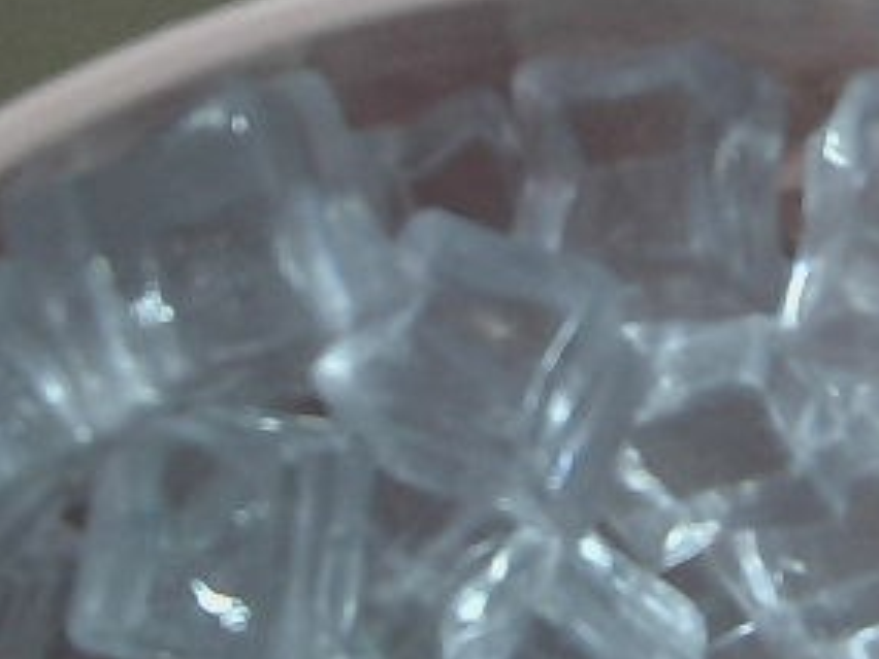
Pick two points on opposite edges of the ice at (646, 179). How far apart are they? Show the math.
Physical size ≈ 2.3 cm
Opposite edges: (527, 179), (775, 179)
Apparent size = 775 − 527 = 248 px
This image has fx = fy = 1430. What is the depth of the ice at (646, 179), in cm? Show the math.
Distance from the camera = focal length × physical size / apparent size = 1430 × 2.3 / 248 = 13.3 cm
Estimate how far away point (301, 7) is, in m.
0.097
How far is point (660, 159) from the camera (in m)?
0.133
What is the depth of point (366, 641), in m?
0.140
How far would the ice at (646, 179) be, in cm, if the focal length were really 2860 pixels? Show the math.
Distance from the camera = focal length × physical size / apparent size = 2860 × 2.3 / 248 = 26.5 cm
